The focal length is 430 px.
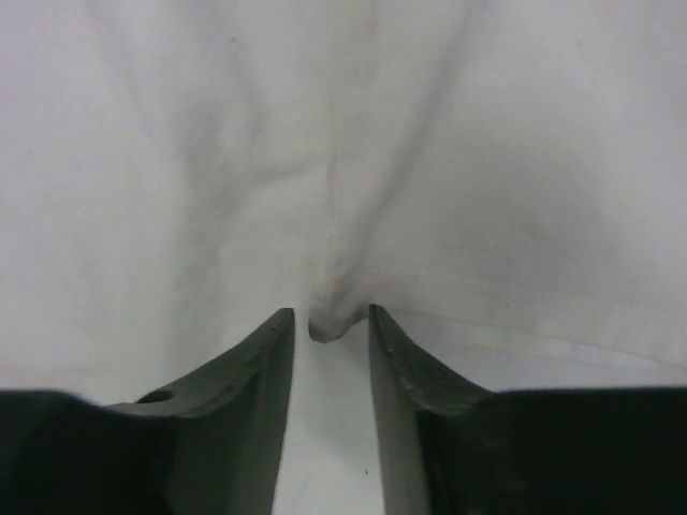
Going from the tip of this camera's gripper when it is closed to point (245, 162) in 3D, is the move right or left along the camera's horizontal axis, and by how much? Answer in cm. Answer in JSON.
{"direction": "left", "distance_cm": 2.9}

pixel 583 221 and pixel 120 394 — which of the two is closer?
pixel 583 221

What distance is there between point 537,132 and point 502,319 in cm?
6.5

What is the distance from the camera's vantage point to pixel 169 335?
0.18m

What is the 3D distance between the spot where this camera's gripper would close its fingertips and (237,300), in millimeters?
43

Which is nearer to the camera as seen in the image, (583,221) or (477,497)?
(477,497)

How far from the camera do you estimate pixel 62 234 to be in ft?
0.56

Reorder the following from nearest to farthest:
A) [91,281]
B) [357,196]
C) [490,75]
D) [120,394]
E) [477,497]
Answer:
[477,497]
[490,75]
[357,196]
[91,281]
[120,394]

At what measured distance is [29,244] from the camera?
0.575 ft

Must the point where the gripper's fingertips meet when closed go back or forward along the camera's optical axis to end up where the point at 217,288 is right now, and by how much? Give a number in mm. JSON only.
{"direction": "forward", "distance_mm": 19}

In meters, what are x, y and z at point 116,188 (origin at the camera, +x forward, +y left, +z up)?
(0.158, 0.086, 0.027)

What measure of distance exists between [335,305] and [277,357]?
0.191ft

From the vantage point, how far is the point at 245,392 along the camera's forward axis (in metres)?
0.08

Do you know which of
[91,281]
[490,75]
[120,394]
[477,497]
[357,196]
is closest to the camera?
[477,497]

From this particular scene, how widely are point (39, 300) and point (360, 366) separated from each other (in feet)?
0.47

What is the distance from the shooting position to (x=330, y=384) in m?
0.18

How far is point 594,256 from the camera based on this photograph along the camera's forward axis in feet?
0.46

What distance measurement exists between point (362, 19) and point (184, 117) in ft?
0.22

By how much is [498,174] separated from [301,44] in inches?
2.89

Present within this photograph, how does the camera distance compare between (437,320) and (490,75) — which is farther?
(437,320)

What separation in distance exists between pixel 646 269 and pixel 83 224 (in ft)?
0.68

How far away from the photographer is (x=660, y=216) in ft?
0.43

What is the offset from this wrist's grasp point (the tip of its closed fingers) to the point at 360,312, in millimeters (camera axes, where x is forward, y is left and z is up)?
(12, -11, -1)

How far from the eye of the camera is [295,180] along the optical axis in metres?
0.15

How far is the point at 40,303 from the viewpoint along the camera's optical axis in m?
0.19

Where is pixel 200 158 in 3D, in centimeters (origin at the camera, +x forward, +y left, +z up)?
(14.8, 5.1, 3.6)

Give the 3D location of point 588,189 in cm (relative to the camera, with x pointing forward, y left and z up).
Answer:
(13.2, -7.6, 2.2)
